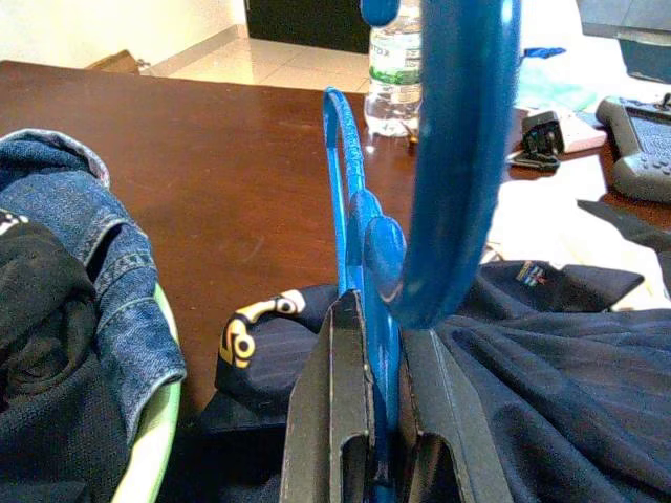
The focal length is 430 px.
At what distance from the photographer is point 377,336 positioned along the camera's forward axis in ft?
0.278

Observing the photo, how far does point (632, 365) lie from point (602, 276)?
6.8 cm

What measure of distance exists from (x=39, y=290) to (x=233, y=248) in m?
0.227

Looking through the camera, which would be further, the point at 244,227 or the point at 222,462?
the point at 244,227

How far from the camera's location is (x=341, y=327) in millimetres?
84

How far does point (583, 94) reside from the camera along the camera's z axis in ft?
3.136

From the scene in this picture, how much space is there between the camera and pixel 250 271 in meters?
0.364

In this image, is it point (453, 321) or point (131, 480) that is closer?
point (131, 480)

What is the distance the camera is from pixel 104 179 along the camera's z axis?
10.60 inches

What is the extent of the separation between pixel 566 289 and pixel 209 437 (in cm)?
22.3

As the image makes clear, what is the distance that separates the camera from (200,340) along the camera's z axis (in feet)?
1.014

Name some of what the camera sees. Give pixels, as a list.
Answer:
- blue hanger (362, 241)

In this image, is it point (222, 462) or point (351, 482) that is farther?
point (222, 462)

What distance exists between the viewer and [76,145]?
0.270 metres

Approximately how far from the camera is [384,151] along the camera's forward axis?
52.3 cm

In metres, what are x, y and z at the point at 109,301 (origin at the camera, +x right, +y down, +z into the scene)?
(-0.097, 0.023, 0.191)

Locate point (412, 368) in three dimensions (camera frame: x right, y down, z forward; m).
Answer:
(0.014, 0.021, 0.074)

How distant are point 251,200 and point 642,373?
34.9cm
